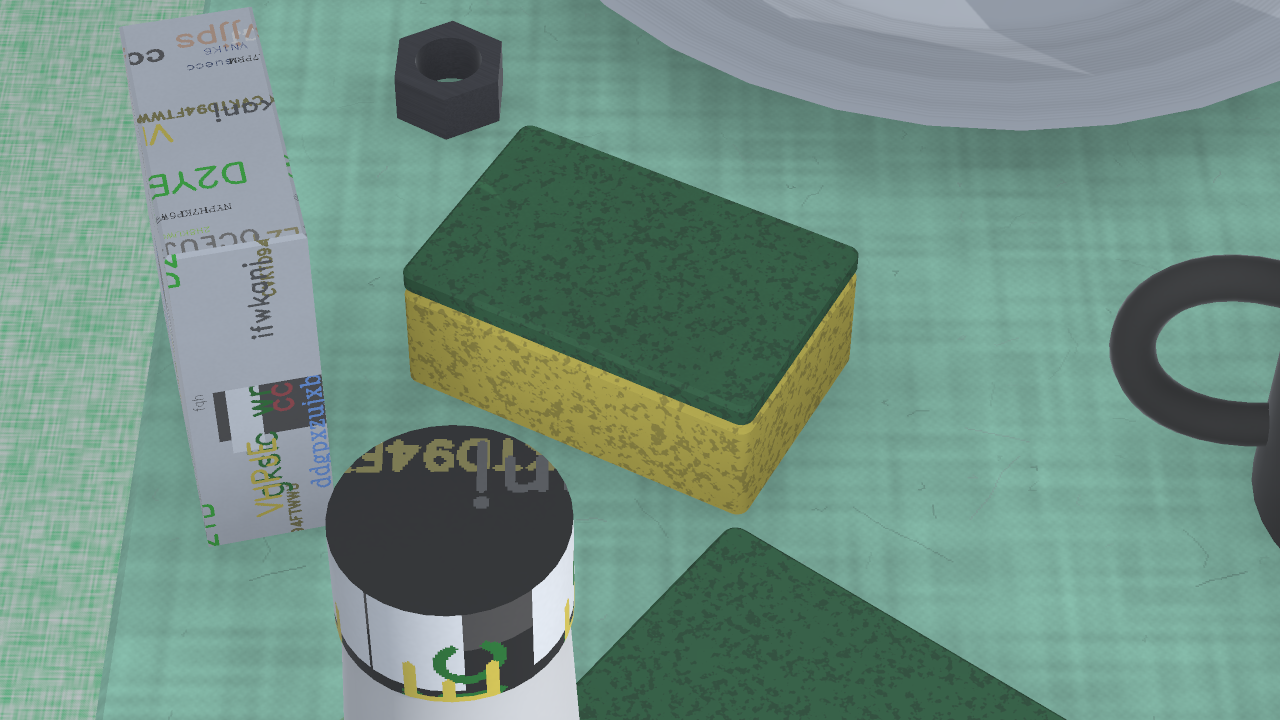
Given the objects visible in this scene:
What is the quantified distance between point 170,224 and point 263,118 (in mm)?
35

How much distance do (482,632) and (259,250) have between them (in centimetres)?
25.0

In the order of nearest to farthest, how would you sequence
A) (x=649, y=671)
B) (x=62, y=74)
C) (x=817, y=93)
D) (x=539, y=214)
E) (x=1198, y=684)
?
(x=649, y=671)
(x=1198, y=684)
(x=539, y=214)
(x=817, y=93)
(x=62, y=74)

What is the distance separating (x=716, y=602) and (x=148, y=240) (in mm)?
1265

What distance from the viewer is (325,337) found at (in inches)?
27.49

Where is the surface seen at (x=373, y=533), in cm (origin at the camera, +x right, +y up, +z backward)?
(-3.2, -2.1, -36.0)

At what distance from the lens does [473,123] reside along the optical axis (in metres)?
0.744

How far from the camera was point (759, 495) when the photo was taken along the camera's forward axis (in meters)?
0.667

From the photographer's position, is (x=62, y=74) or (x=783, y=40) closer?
(x=783, y=40)

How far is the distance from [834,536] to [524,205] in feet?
0.336

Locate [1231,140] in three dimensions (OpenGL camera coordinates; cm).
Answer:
(14.7, 5.5, -74.6)

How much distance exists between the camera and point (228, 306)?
0.602 metres

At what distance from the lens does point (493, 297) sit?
0.657 meters

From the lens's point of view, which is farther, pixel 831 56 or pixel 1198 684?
pixel 831 56

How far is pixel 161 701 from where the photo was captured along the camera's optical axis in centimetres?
62.7

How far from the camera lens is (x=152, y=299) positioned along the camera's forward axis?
5.877 ft

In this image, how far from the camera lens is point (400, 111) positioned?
74.6 cm
